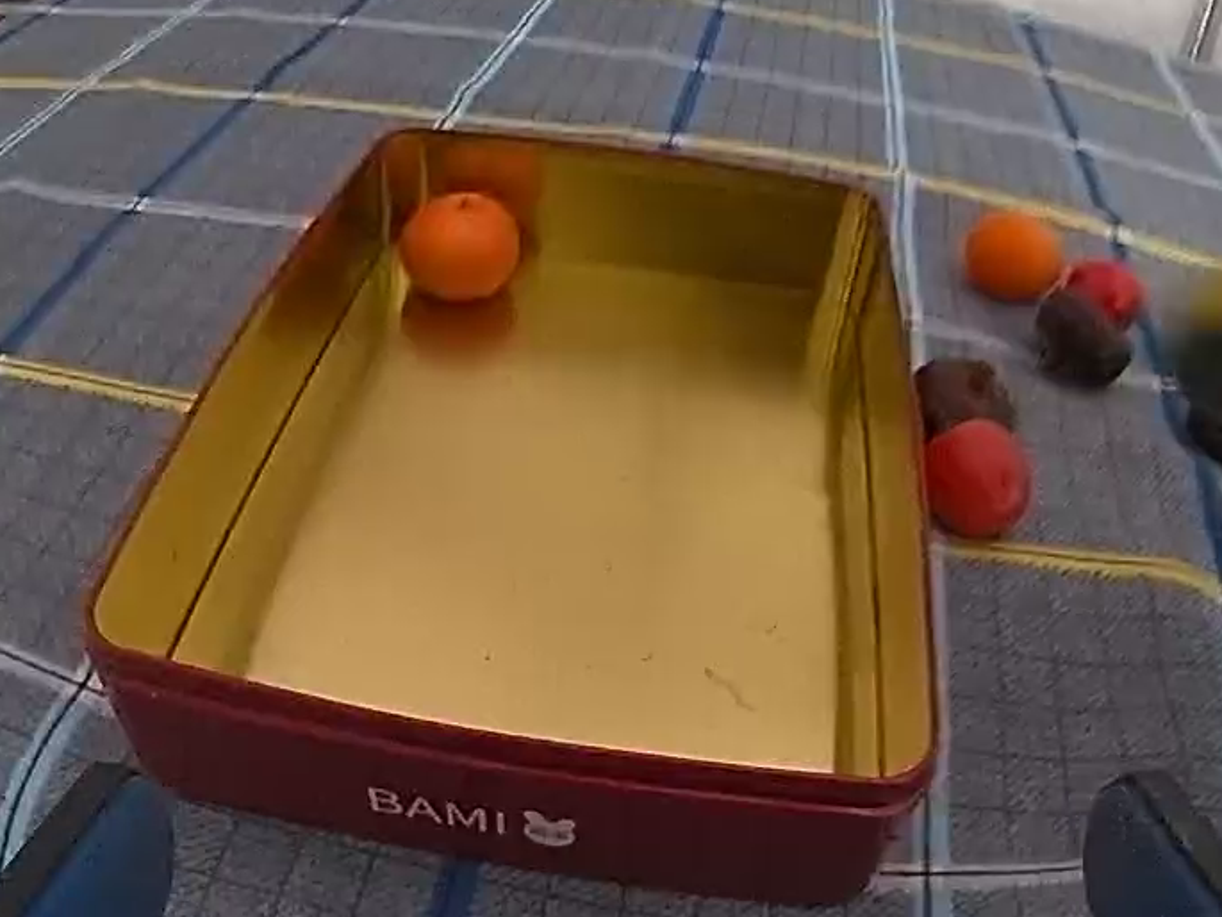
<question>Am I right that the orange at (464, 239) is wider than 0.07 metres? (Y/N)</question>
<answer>N</answer>
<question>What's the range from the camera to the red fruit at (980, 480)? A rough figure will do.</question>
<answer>0.30 metres</answer>
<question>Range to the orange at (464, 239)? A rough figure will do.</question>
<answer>0.36 metres</answer>
